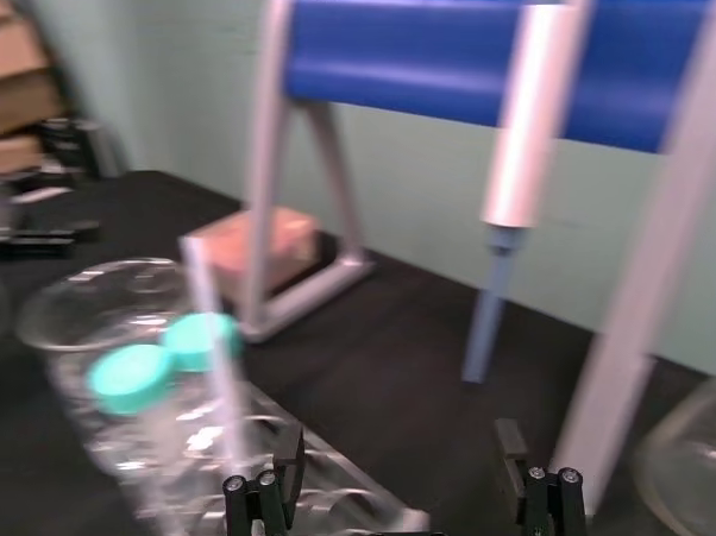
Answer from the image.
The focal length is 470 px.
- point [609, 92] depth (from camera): 9 inches
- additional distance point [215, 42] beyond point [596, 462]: 30 inches
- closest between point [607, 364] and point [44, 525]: point [607, 364]
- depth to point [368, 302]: 19 inches
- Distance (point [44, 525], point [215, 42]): 38 inches
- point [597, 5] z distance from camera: 9 inches
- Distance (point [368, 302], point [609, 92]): 12 inches
